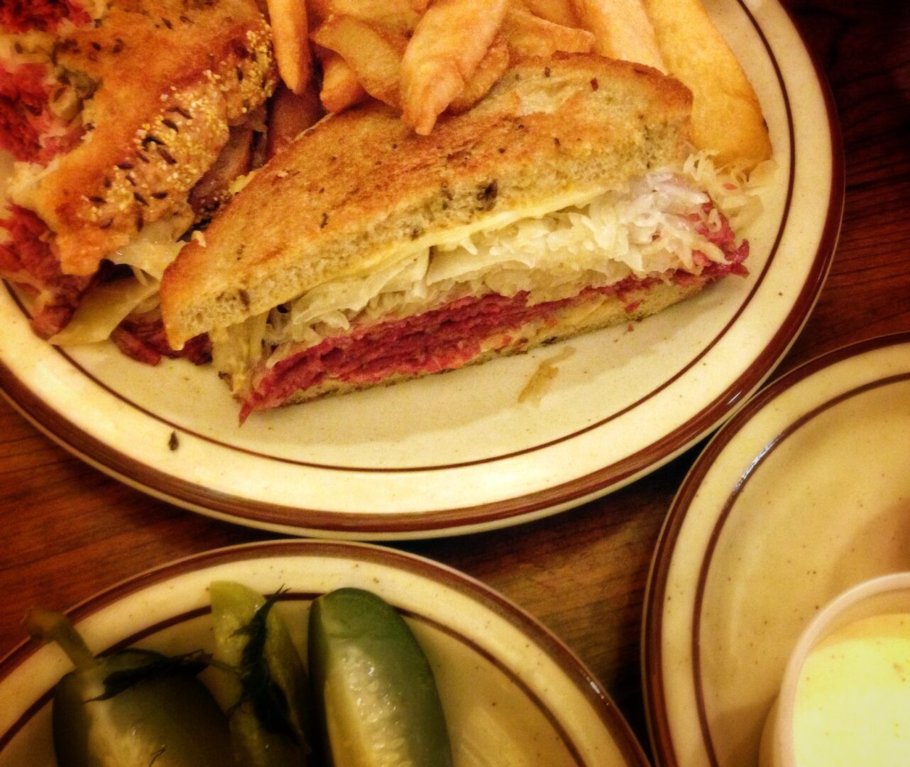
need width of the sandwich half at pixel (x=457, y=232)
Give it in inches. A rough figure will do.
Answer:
3 inches
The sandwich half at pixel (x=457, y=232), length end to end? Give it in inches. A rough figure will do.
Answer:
6 inches
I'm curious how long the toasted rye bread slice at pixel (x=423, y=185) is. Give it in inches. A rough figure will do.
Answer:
5 inches
